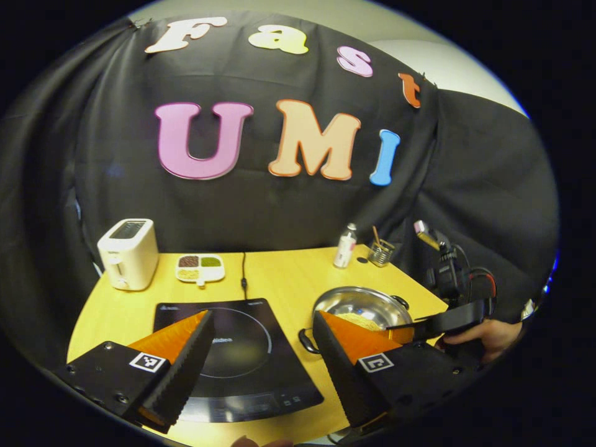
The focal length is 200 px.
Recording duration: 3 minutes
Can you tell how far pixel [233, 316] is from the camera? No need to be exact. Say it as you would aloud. thirty-seven centimetres
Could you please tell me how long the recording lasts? The recording lasts 3 minutes.
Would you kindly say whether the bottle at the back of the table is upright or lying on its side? Standing upright
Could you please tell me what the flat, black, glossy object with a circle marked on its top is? It is an induction cooktop.
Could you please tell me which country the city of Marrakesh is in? Morocco
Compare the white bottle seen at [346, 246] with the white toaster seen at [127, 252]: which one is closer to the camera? the white toaster
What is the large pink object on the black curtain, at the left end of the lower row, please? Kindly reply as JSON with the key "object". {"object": "letter U"}
